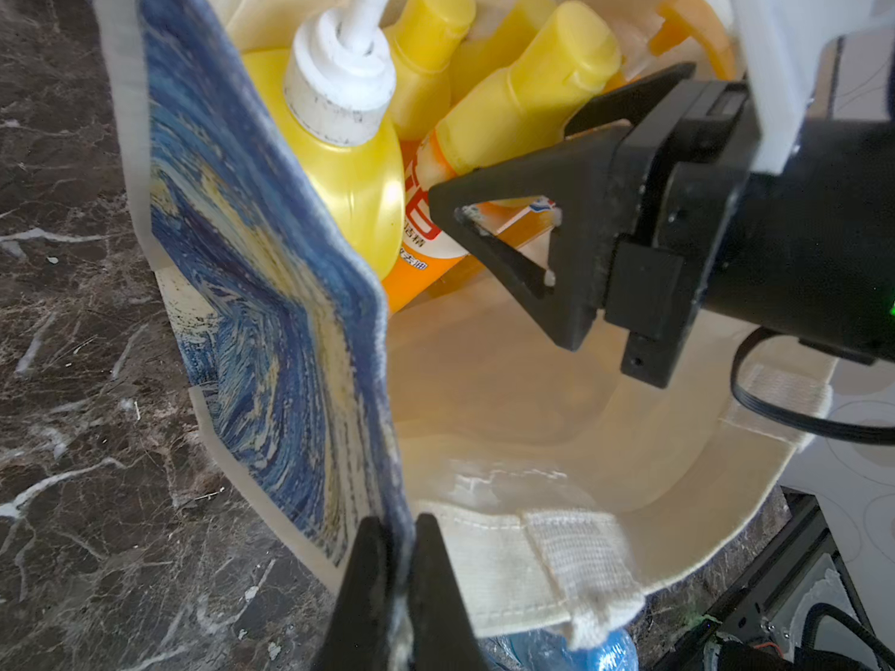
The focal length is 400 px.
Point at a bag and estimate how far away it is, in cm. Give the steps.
Position in the image: (322, 454)
Endpoints: (111, 85), (680, 578)
Apparent size = √((680 − 111)² + (578 − 85)²) = 753 px
True size ≈ 22.7 cm
Distance from the camera = focal length × true size / apparent size = 400 × 22.7 / 753 = 12.1 cm
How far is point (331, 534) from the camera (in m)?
0.111
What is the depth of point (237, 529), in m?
0.294
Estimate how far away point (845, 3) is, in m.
0.090
